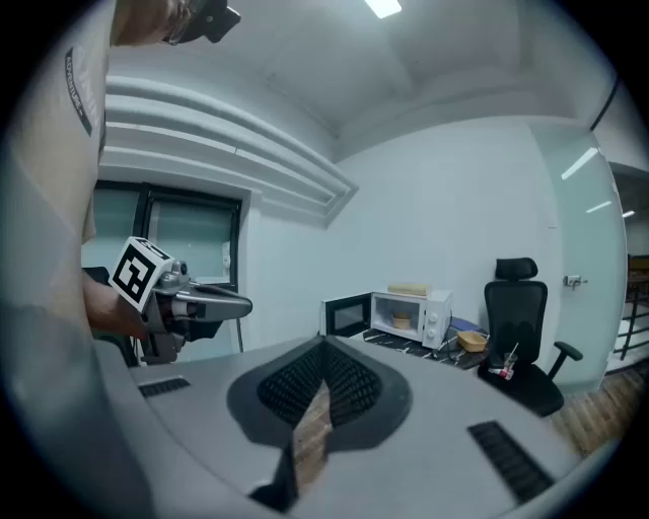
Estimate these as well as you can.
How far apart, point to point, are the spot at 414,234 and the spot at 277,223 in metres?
Estimated: 1.31 m.
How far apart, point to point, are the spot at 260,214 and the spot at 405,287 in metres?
Estimated: 1.28 m.
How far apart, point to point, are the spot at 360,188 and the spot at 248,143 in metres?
Estimated: 1.21 m.
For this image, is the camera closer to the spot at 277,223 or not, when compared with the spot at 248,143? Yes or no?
No.
